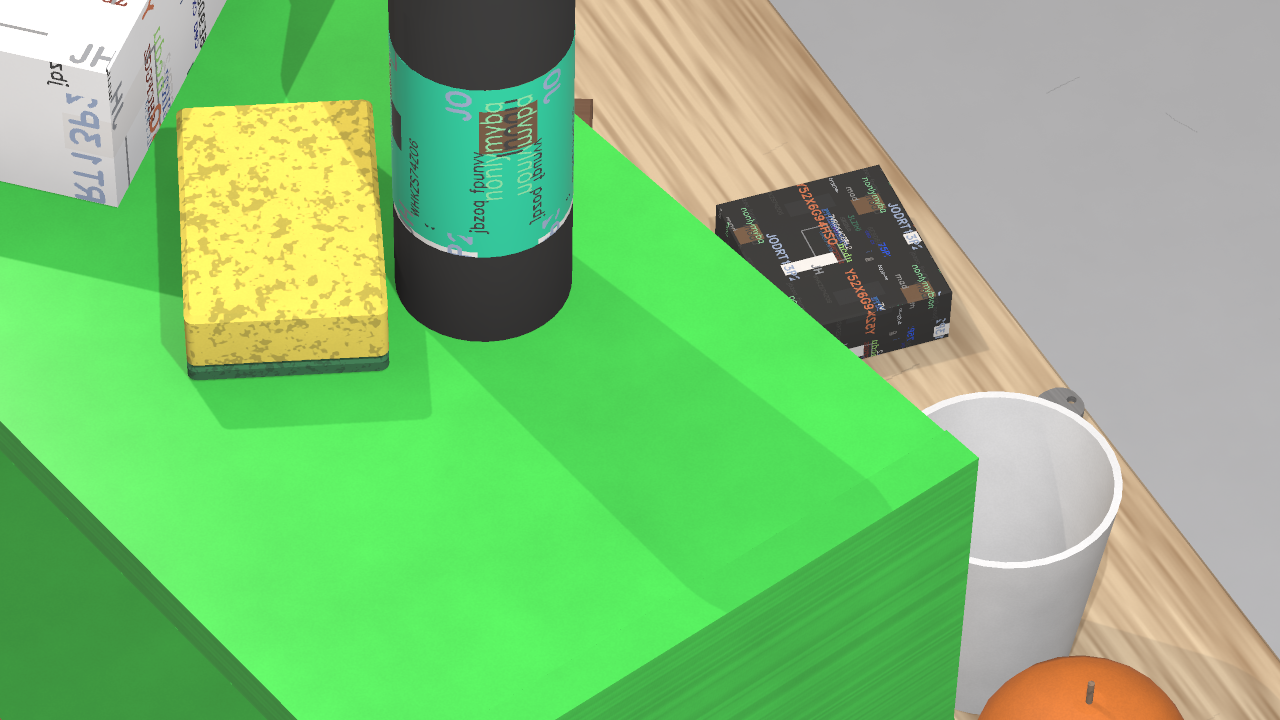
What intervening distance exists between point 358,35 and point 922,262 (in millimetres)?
333

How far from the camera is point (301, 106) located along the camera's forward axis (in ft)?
5.694

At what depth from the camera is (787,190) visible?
6.810 feet

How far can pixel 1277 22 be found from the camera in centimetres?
333.1

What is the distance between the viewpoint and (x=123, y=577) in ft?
6.361

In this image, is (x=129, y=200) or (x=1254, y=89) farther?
(x=1254, y=89)

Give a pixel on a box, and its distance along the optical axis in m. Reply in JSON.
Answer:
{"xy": [844, 259], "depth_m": 2.049}

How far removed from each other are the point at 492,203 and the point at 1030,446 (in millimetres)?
332

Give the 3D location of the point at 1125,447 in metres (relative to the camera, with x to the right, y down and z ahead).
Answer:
(0.292, 0.053, 3.067)

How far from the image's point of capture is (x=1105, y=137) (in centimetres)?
325.3

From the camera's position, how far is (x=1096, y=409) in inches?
121.57

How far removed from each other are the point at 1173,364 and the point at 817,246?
109.3 centimetres

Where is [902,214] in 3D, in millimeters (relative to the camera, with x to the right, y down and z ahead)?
(107, -59, 2067)

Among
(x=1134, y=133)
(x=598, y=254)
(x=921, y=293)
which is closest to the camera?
(x=598, y=254)

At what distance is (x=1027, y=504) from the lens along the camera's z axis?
1.927 metres

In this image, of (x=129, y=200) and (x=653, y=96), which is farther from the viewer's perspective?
(x=653, y=96)

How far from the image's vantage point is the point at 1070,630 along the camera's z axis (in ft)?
6.226

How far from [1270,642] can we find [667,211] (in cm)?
128.5
